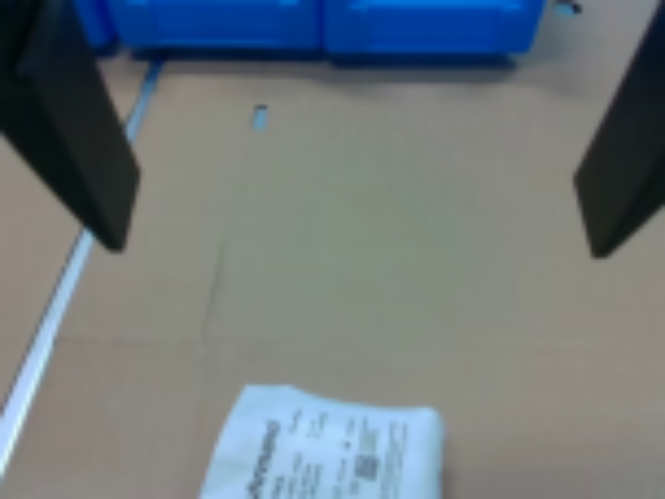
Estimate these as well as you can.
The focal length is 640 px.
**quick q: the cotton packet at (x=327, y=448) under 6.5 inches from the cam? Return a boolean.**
False

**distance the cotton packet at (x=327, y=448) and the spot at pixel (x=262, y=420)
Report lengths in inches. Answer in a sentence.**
Between the cotton packet at (x=327, y=448) and the spot at pixel (x=262, y=420), the distance is 1.1 inches.

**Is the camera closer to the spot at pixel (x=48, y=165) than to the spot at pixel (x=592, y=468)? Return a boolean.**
True

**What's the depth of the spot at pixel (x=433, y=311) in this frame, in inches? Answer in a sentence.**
The depth of the spot at pixel (x=433, y=311) is 13.0 inches.

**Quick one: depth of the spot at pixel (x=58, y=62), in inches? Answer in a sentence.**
In this image, the depth of the spot at pixel (x=58, y=62) is roughly 3.5 inches.

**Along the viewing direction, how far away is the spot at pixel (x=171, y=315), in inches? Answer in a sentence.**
The distance from the camera to the spot at pixel (x=171, y=315) is 12.9 inches.

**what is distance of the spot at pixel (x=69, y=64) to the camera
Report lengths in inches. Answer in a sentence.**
The spot at pixel (x=69, y=64) appears at a camera distance of 3.7 inches.

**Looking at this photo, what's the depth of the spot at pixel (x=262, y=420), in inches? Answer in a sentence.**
The spot at pixel (x=262, y=420) is at a depth of 9.9 inches.

